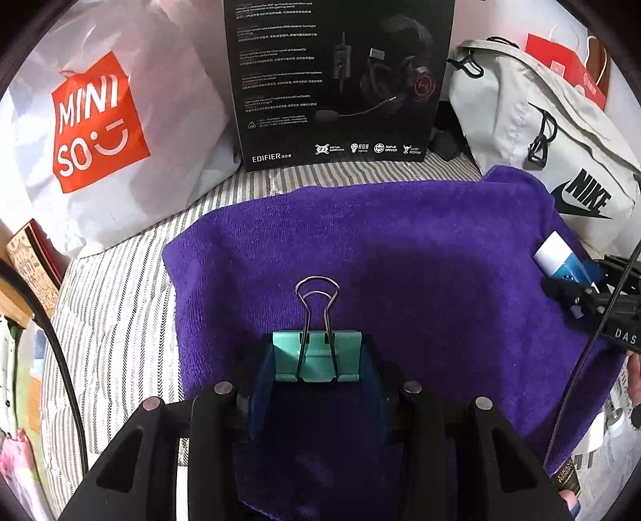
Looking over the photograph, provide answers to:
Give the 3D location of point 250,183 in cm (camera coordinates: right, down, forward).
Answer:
(-6.5, -9.3, 22.3)

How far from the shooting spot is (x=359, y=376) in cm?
11.0

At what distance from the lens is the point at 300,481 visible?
86mm

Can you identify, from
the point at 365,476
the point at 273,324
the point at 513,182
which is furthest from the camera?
the point at 513,182

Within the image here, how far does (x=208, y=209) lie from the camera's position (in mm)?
203

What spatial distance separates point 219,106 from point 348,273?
0.183 metres

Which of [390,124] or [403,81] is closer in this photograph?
[403,81]

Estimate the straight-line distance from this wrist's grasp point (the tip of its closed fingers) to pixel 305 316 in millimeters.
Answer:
17

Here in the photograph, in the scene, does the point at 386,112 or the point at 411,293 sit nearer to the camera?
the point at 411,293

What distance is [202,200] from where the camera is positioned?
8.26 inches

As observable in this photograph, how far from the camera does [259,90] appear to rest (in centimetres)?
16.3

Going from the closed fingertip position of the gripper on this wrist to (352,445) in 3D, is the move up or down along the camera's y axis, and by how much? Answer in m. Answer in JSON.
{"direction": "down", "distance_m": 0.045}

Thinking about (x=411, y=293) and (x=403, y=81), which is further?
(x=403, y=81)

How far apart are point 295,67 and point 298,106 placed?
0.132ft

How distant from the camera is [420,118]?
20.6 cm

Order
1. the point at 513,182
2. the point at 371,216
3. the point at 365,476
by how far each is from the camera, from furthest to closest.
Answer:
the point at 513,182
the point at 371,216
the point at 365,476

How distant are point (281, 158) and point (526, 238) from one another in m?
0.262

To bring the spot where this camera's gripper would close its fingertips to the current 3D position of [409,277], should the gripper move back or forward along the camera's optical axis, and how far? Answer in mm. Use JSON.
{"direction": "forward", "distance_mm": 20}

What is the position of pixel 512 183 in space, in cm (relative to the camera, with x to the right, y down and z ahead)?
(20.0, -9.7, 17.9)

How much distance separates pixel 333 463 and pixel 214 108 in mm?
262

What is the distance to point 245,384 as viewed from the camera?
3.00 inches

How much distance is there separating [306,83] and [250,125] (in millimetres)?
65

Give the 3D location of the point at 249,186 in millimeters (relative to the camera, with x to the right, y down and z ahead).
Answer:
(-65, -88, 219)

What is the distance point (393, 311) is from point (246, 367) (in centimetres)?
8.8

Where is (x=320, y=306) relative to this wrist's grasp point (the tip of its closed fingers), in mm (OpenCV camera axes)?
(2, -19, 10)

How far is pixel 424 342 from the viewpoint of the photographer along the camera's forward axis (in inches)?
4.97

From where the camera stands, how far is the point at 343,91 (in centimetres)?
17.6
